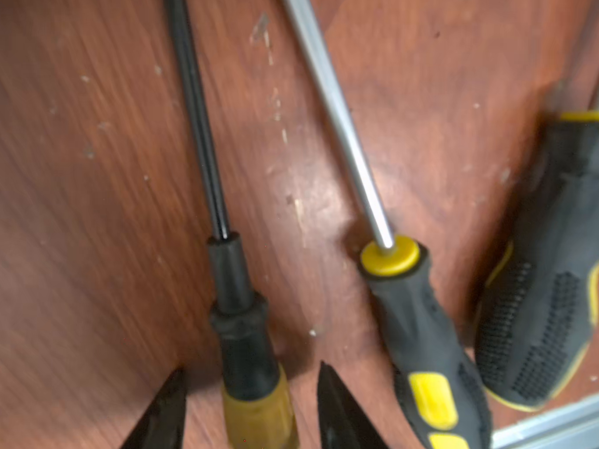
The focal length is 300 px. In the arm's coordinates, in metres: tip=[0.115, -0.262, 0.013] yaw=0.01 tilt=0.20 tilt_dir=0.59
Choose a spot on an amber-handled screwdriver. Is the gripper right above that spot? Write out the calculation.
Amber-handled screwdriver: at (258, 421)
Spot straight below the gripper: (257, 371)
Offset right in the image ≈ -0.002 m
Offset up in the image ≈ 0.000 m
Image right, in the arm's axes = (cos(yaw), sin(yaw)) = (cos(0.01), sin(0.01)) = (1.000, 0.010)
Image up, in the arm's axes = (-sin(yaw), cos(yaw)) = (-0.010, 1.000)
Move = offset right · image right + offset up · image up = -0.002 · (1.000, 0.010) + 0.000 · (-0.010, 1.000) = (-0.002, 0.000) m
Target = tip + move = (0.115, -0.262) + (-0.002, 0.000) = (0.113, -0.262) m
Length of the move = √((-0.002)² + 0.000²) = 0.002 m
Lined up (within 0.02 m)? 0.002 < 0.02, so yes
